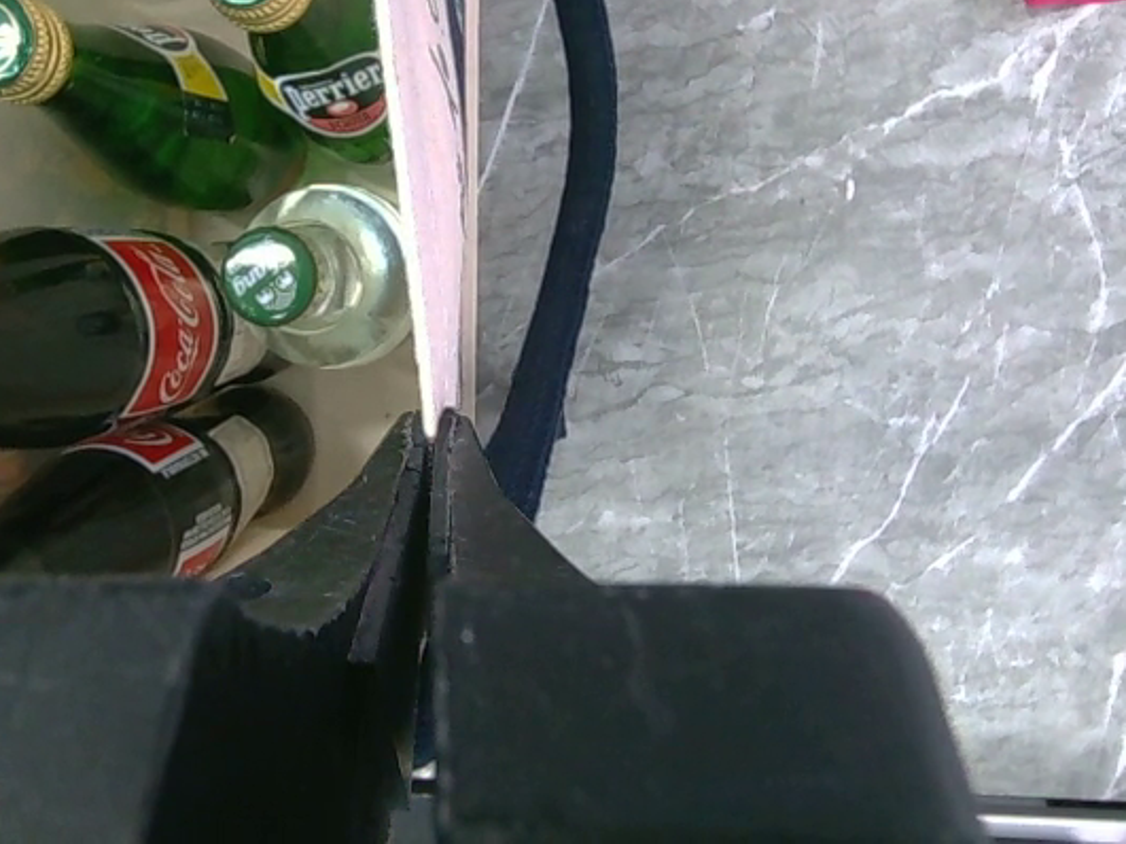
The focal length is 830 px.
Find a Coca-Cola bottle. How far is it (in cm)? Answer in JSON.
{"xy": [20, 336], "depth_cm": 19.6}
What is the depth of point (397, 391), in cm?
39.6
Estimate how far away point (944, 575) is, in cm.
37.5
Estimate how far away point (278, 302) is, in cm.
22.5
